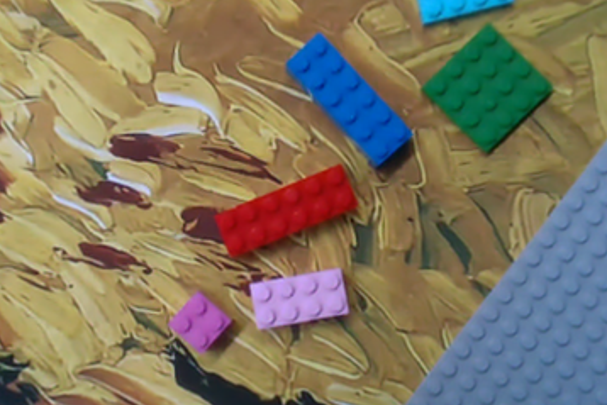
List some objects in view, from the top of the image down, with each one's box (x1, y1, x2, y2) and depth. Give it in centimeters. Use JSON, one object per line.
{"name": "green lego brick", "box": [424, 25, 553, 153], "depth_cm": 26.5}
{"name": "blue lego brick", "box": [287, 34, 412, 166], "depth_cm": 26.2}
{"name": "red lego brick", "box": [215, 164, 358, 256], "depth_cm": 26.0}
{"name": "light pink lego brick", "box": [251, 269, 348, 329], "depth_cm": 26.0}
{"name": "light pink lego brick", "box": [170, 293, 231, 352], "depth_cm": 26.2}

